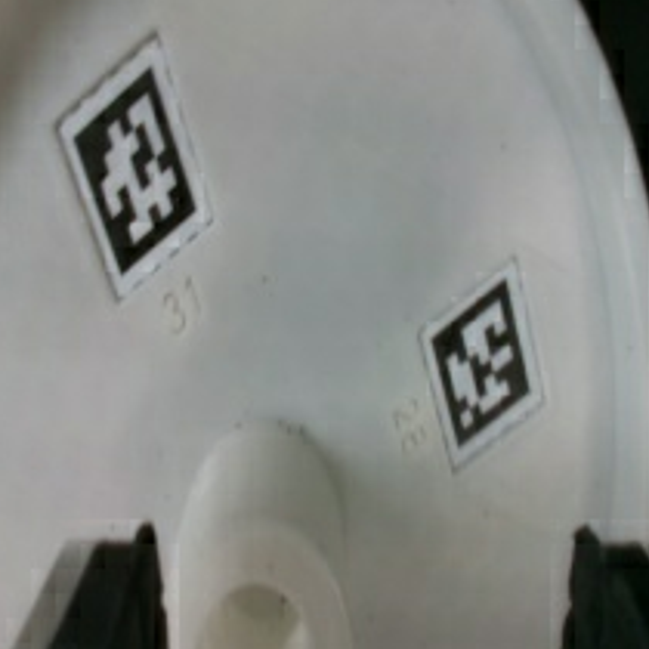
1. how far away is the spot at <356, 384> from the camera in this shot
(a) 92.7 cm
(b) 47.9 cm
(c) 24.8 cm
(d) 12.8 cm
d
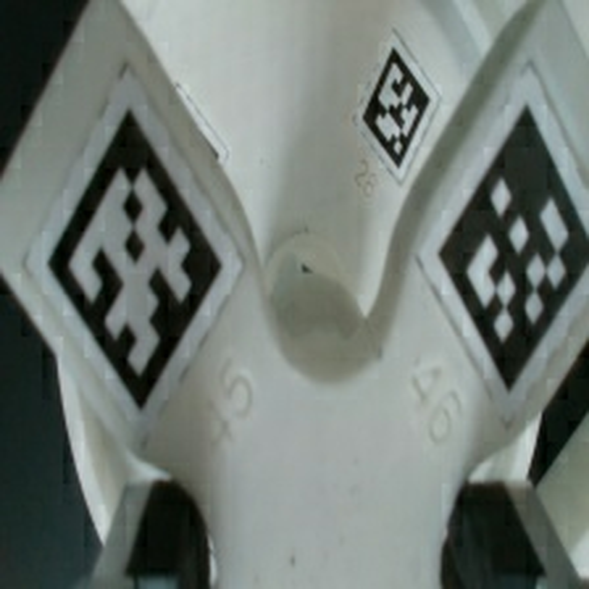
2. how far away is the spot at <335, 153> from the camera in this shot
(a) 17.5 cm
(b) 28.2 cm
(c) 45.3 cm
(d) 72.9 cm
a
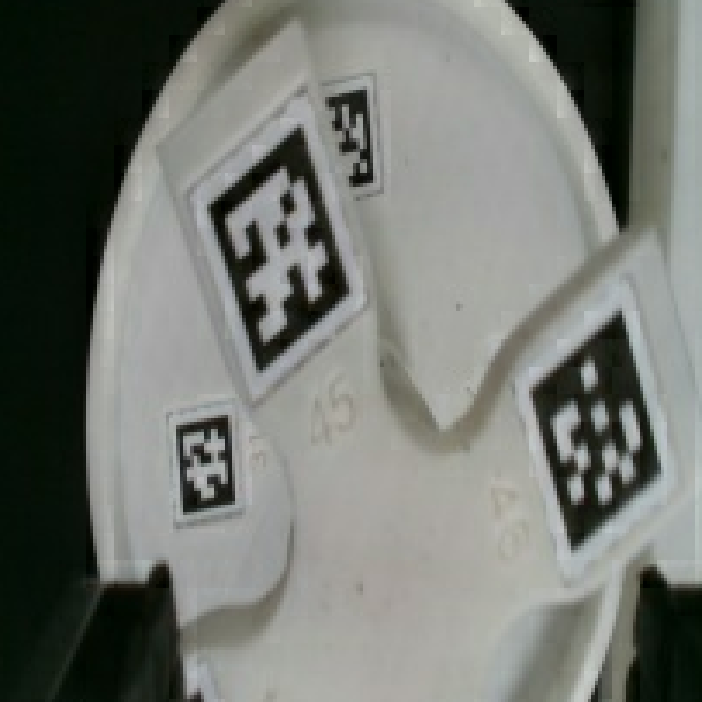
3. how far away is the spot at <589, 1> from the camera in this shot
(a) 83.6 cm
(b) 41.7 cm
(c) 20.8 cm
c
